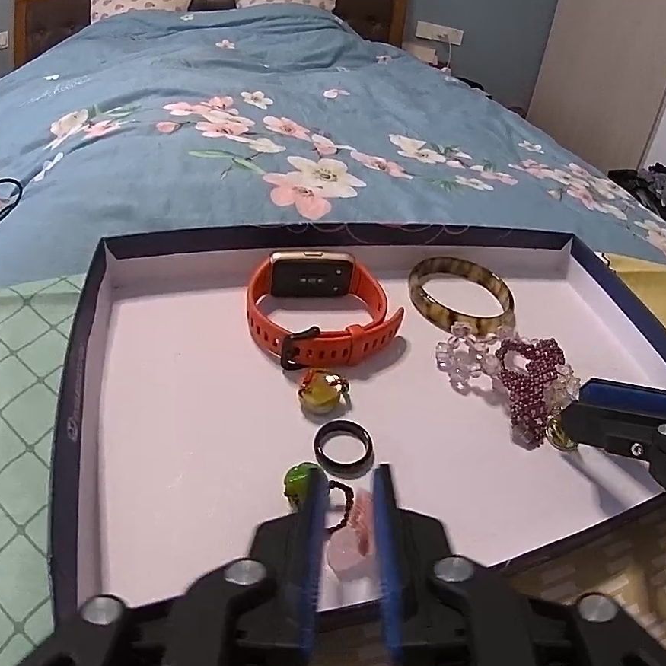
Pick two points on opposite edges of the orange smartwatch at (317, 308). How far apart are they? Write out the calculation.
Physical size: about 6.7 cm
Edges: (247, 314), (387, 304)
Size in pixels = sqrt((387 - 247)^2 + (314 - 304)^2) = 140 px
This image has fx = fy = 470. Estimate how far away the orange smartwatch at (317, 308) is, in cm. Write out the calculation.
Distance = focal length * physical size / size in pixels = 470 * 6.7 / 140 = 22.5 cm
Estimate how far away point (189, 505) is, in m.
0.152
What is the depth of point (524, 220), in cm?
56.8
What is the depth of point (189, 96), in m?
0.647
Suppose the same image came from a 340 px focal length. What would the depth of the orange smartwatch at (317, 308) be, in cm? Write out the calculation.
Distance = focal length * physical size / size in pixels = 340 * 6.7 / 140 = 16.3 cm
